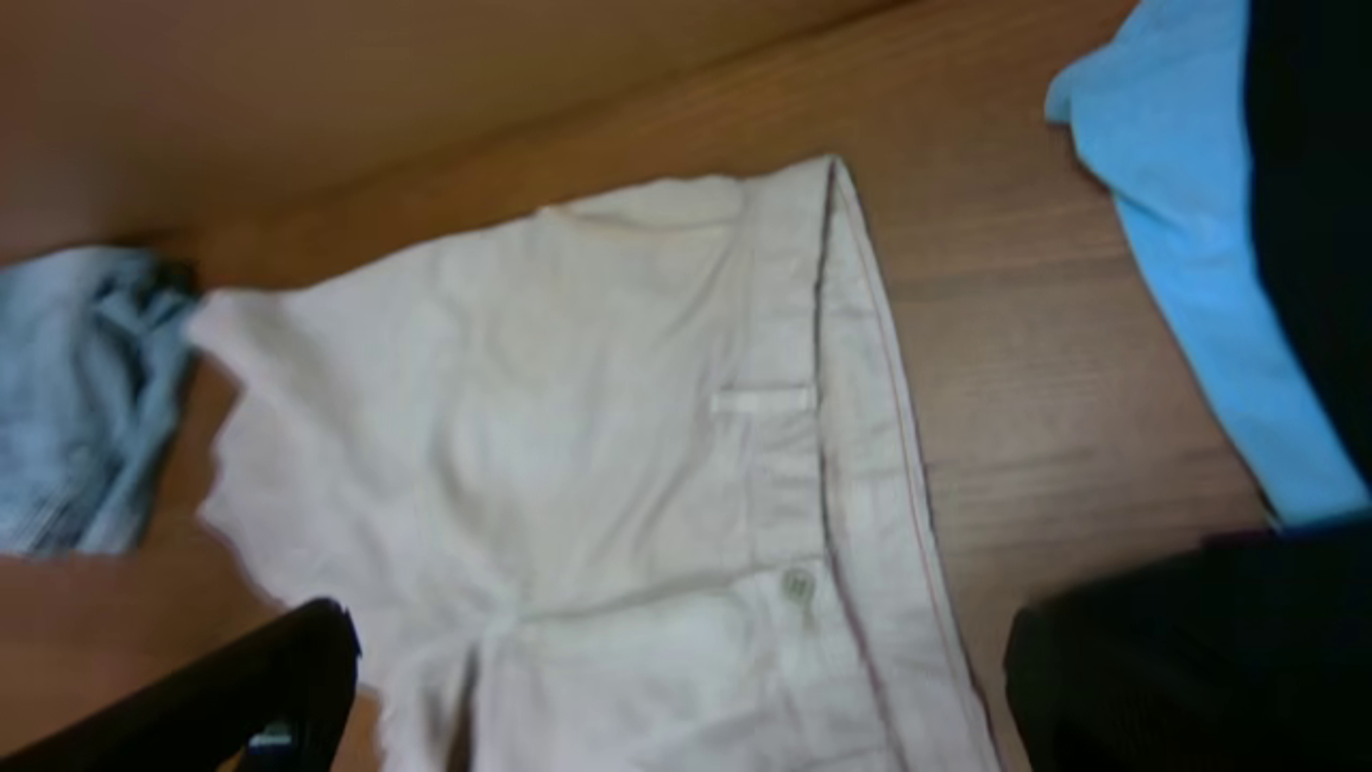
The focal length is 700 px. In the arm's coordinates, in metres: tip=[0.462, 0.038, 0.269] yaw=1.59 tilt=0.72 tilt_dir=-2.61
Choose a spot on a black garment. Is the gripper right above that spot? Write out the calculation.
Black garment: at (1321, 127)
Going straight down, the gripper lands at: (900, 552)
Gap right in the picture ~ 0.176 m
Gap up in the picture ~ 0.176 m
Picture right, in the arm's axes = (cos(yaw), sin(yaw)) = (cos(1.59), sin(1.59)) = (-0.019, 1.000)
Picture up, in the arm's axes = (-sin(yaw), cos(yaw)) = (-1.000, -0.019)
Move = gap right * picture right + gap up * picture up = 0.176 * (-0.019, 1.000) + 0.176 * (-1.000, -0.019) = (-0.179, 0.173) m
Target = tip + move = (0.462, 0.038) + (-0.179, 0.173) = (0.283, 0.211) m
Length of the move = sqrt((-0.179)**2 + 0.173**2) = 0.249 m
Lined up (within 0.02 m)? 0.249 >= 0.02, so no
